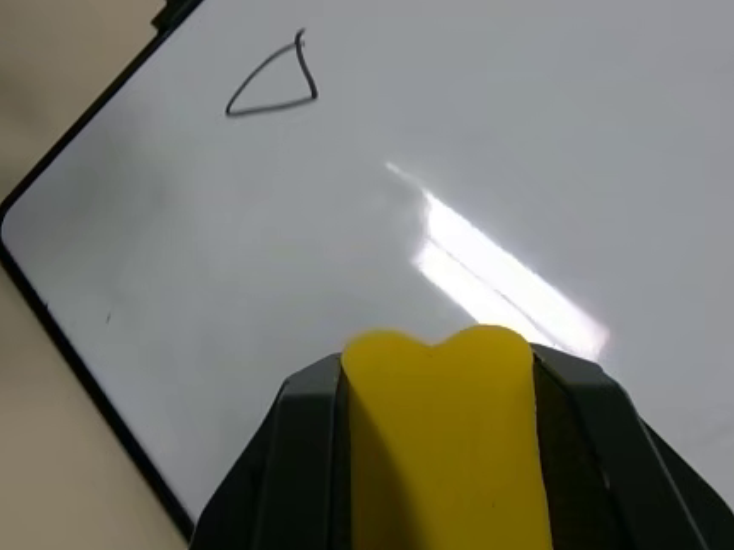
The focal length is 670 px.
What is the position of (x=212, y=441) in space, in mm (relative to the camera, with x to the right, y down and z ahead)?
(-38, 41, 164)

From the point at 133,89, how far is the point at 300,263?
0.294 feet

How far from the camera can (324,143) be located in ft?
0.599

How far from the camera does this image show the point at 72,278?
0.196 m

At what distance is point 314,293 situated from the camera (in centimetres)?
16.8

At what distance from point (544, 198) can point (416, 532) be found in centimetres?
9.7

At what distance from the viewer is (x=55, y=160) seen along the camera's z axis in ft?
0.709

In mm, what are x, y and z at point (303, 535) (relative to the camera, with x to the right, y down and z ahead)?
(-6, 24, 61)

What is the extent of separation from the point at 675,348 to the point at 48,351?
166mm

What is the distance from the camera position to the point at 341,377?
92 millimetres

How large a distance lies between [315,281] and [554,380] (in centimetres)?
9.2

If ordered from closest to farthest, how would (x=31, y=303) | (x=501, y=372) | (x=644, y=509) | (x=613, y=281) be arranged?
(x=644, y=509) < (x=501, y=372) < (x=613, y=281) < (x=31, y=303)

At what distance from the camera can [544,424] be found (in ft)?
0.283

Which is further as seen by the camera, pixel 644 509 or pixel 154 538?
pixel 154 538

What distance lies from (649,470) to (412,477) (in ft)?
0.099

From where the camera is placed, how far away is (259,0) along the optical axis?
0.209m

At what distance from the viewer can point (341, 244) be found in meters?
0.170

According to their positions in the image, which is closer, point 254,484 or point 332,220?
point 254,484

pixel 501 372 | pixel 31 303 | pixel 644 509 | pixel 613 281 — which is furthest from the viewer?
pixel 31 303

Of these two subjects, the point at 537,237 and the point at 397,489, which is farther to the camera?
the point at 537,237

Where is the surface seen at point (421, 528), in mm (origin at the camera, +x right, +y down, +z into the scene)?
(7, 32, 82)

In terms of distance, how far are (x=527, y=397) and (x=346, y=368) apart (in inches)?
1.00

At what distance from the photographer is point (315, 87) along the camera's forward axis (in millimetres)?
190
